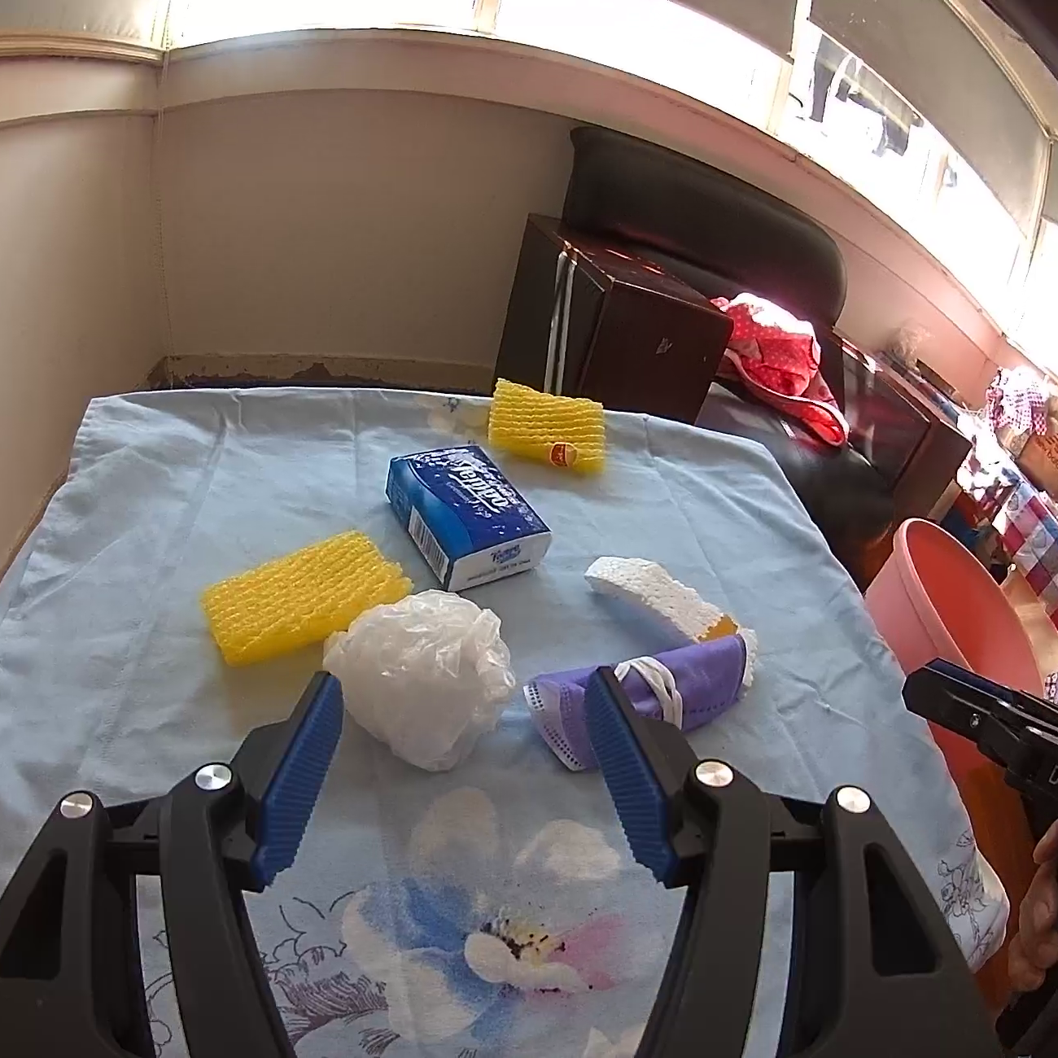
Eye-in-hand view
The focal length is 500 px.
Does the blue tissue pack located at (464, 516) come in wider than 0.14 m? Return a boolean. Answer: false
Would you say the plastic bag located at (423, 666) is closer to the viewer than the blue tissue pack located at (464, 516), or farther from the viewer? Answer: closer
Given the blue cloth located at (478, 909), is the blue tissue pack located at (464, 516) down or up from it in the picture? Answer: up
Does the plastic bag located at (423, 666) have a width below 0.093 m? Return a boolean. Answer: true
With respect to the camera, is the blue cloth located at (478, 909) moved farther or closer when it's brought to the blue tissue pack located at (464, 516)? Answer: farther
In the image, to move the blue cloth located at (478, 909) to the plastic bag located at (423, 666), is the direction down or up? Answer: up
